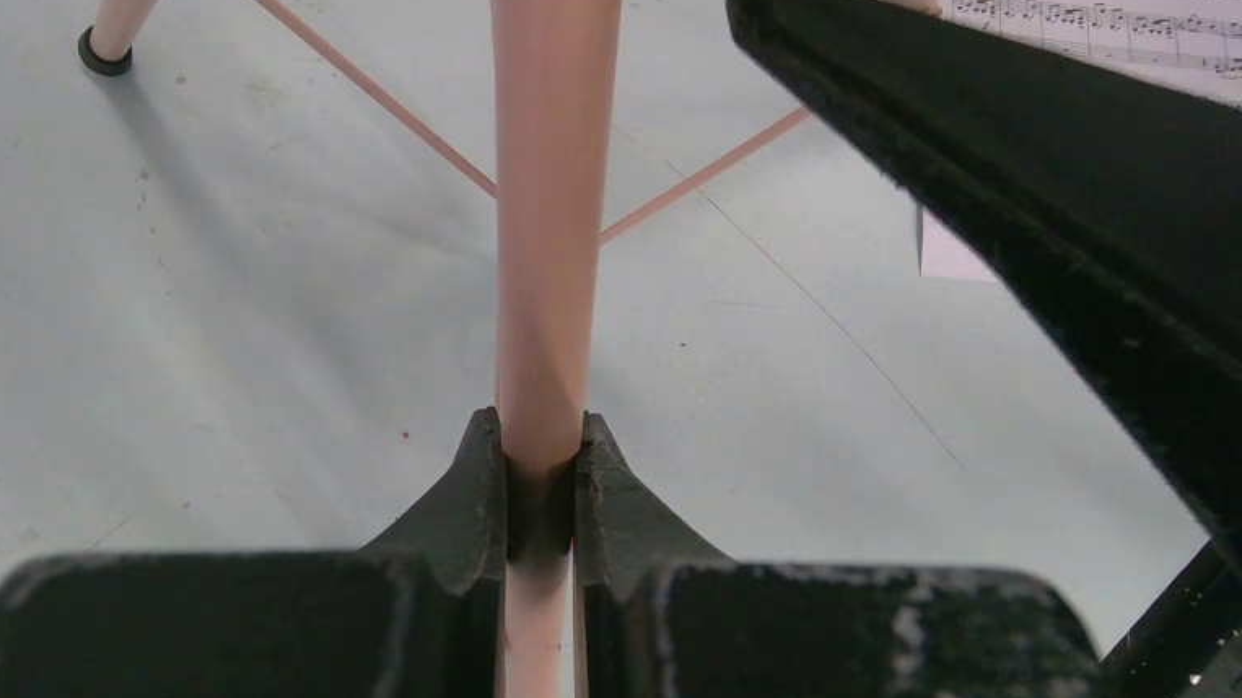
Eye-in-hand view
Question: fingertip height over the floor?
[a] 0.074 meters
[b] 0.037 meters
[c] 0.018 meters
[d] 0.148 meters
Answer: [d]

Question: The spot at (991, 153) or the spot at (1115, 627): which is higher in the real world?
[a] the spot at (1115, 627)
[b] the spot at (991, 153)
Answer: [b]

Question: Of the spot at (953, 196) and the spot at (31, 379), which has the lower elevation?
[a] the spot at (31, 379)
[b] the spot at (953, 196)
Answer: [a]

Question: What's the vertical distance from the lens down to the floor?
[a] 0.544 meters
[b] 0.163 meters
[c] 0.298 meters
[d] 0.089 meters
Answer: [c]

